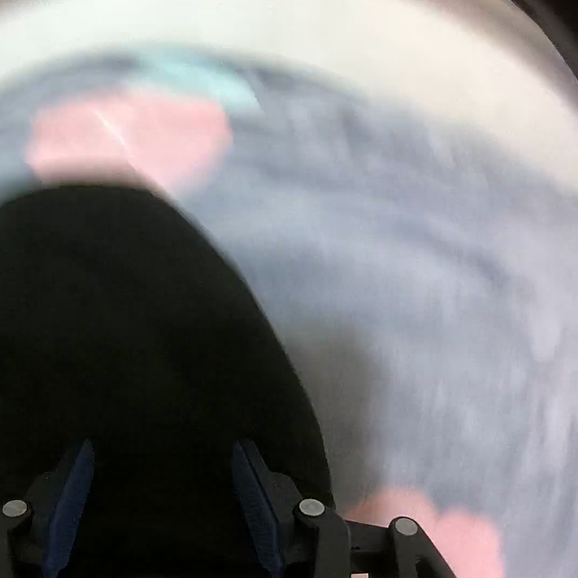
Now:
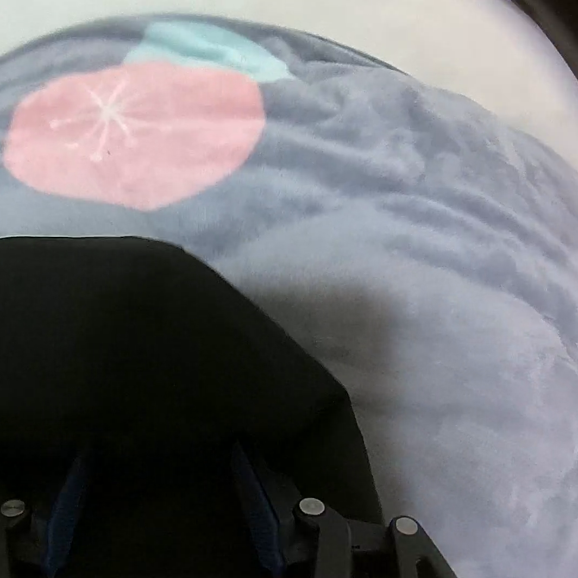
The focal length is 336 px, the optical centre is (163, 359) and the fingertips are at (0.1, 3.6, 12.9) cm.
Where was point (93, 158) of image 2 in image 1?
[100, 164]
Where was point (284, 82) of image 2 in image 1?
[248, 109]
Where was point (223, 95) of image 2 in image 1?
[200, 120]
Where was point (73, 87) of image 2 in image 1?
[83, 107]
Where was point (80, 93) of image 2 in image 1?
[88, 112]
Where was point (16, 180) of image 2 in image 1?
[36, 178]
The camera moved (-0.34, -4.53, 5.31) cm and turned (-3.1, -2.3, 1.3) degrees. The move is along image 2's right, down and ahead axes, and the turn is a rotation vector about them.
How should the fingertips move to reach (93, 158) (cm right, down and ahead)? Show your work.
In image 1: (100, 164)
Lens distortion: too large to triangulate
Depth by eye ≈ 16.2 cm
Right of the camera ≈ -4.0 cm
Down from the camera ≈ -11.3 cm
Offset = (right, down, depth) − fingertips = (-4.0, -11.3, 16.2) − (0.1, 3.6, 12.9) = (-4.1, -14.9, 3.3) cm
Between the fingers? no
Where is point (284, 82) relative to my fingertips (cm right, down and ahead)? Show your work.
In image 1: (248, 109)
Lens distortion: too large to triangulate
Depth by eye ≈ 14.8 cm
Right of the camera ≈ 7.7 cm
Down from the camera ≈ -17.6 cm
Offset = (right, down, depth) − fingertips = (7.7, -17.6, 14.8) − (0.1, 3.6, 12.9) = (7.6, -21.2, 1.9) cm
Between the fingers? no
